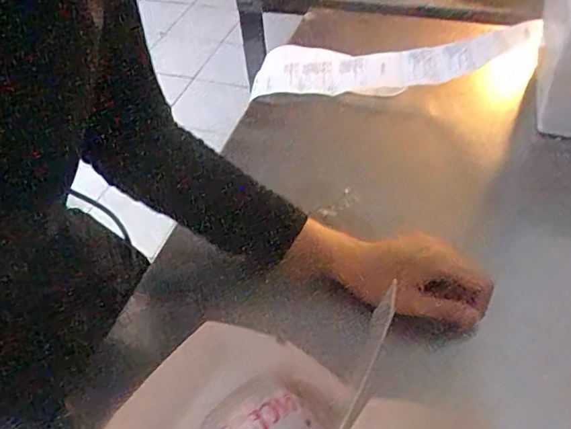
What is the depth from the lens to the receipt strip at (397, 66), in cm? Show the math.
Edge pixels: (258, 71), (539, 42)
Physical size across the view ≈ 37.7 cm
Size in the image = √((539 - 258)² + (71 - 42)²) = 282 px
Focal length ≈ 530 px
Distance from the camera = focal length · physical size / size in the image = 530 · 37.7 / 282 = 70.9 cm
